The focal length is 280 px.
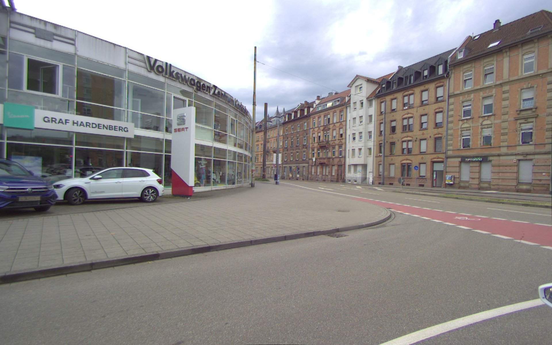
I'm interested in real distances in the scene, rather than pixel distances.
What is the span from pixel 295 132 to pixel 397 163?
31.8 metres

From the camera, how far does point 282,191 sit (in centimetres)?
1934

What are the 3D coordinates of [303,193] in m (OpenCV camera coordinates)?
(1.68, 1.20, 18.87)

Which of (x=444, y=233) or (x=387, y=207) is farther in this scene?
(x=387, y=207)

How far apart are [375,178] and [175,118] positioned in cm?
3889

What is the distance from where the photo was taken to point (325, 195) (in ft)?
58.1

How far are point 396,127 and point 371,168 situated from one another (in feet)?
25.5

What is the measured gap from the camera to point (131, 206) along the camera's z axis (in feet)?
33.3

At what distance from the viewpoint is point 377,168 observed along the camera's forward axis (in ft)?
155

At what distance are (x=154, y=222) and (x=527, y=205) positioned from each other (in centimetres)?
1781

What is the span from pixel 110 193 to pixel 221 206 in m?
4.44

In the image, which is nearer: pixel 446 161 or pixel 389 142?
pixel 446 161

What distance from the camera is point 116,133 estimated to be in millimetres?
13835

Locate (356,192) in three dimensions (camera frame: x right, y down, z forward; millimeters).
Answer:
(6155, 1367, 22076)

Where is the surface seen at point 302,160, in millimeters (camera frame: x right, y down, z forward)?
(5757, -3144, 67980)

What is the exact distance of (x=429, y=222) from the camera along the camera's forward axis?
9342 mm

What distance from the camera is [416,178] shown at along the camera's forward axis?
134 ft

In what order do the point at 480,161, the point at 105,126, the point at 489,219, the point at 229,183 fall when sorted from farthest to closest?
1. the point at 480,161
2. the point at 229,183
3. the point at 105,126
4. the point at 489,219

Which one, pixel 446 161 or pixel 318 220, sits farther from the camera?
pixel 446 161

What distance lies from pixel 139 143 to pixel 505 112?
3636 centimetres

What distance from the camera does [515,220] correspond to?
9.92 meters

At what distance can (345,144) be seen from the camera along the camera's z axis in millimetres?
54143

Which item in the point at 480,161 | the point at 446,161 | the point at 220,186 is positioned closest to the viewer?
the point at 220,186
